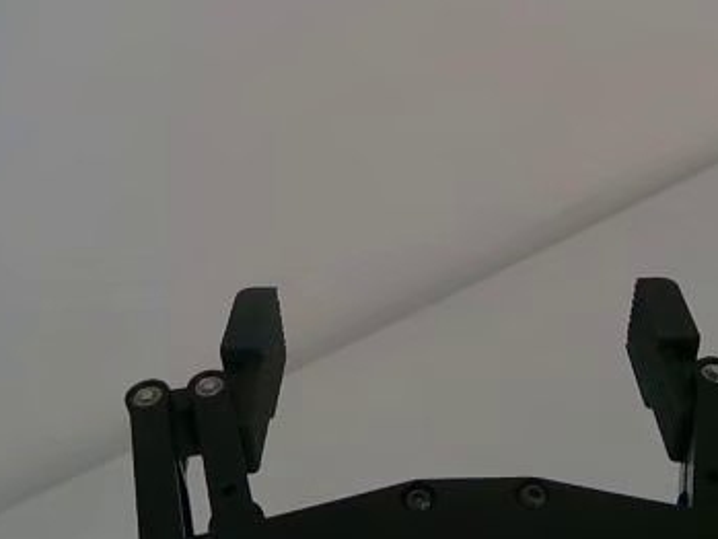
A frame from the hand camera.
Where along the depth axis is pixel x=29, y=297, counting from the camera, in cm? Just the number.
Answer:
34.3
Find which of pixel x=48, y=108 and pixel x=503, y=147 lies farther from the camera.
Answer:
pixel x=503, y=147
Distance, pixel x=332, y=31 to pixel x=313, y=375, in cm? Just the number.
Answer:
15.0
Give me the depth of pixel x=313, y=375. Use cm. Just the number.
Answer:
36.6
For this image, determine the depth of pixel x=227, y=31. Use cm. Just the number.
Answer:
32.7
What depth would a depth sensor at the camera report for pixel x=332, y=31, in cm? Just the number.
Answer:
34.3
